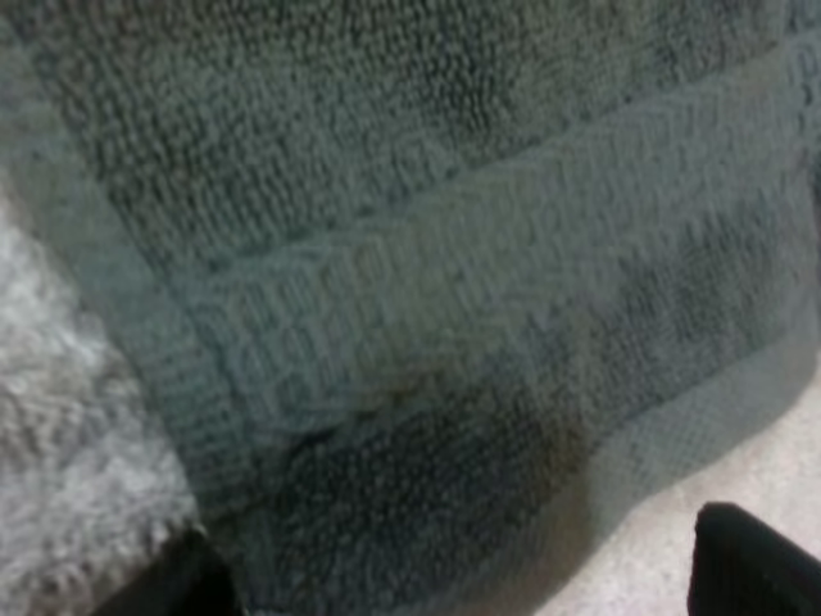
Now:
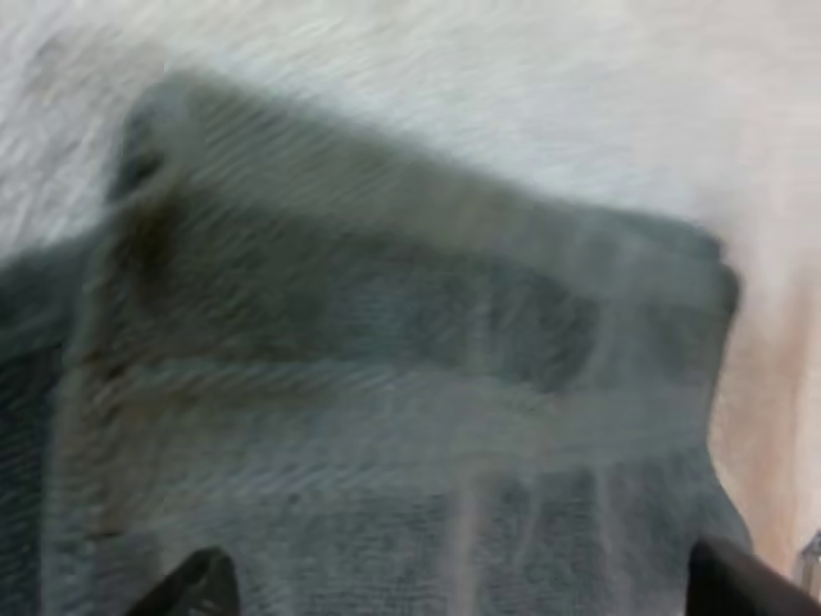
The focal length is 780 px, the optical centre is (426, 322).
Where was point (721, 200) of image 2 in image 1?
out of view
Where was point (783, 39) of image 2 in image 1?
out of view
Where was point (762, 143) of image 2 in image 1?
out of view
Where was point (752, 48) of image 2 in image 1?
out of view
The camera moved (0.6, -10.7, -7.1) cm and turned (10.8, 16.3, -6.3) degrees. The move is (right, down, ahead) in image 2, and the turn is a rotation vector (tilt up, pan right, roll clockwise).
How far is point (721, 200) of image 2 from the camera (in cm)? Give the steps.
Same point in image 1: out of view, so can't triangulate
Depth ≈ 31.9 cm
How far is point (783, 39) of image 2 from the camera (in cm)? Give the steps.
Same point in image 1: out of view, so can't triangulate
Depth ≈ 33.0 cm
